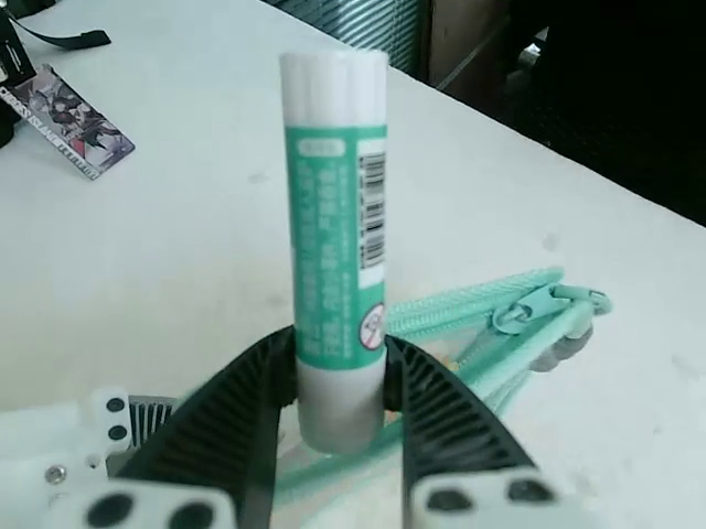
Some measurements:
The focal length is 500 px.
Measured along its longest side, the glue stick is about 9.3 centimeters.
The real width of the glue stick is roughly 2.1 centimeters.
Weighing the glue stick against the card for camera distance, the nearer is the glue stick.
